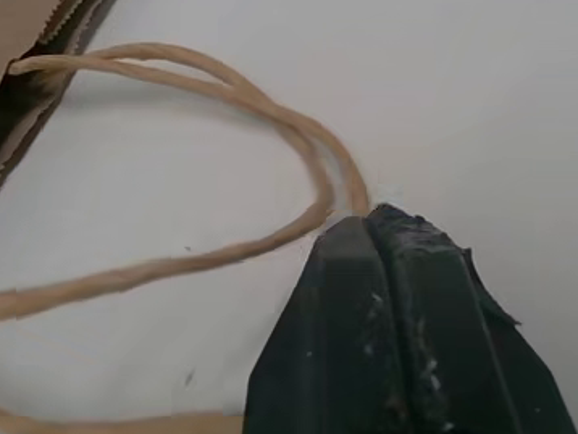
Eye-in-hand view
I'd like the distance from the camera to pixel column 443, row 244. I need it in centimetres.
approx. 7.9 centimetres

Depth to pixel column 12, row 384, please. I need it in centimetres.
approx. 11.8 centimetres

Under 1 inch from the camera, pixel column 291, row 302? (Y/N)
N

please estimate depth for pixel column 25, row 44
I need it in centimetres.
approx. 16.3 centimetres

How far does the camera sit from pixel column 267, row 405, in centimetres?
approx. 6.4 centimetres

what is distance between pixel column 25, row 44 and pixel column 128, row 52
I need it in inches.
approx. 1.0 inches

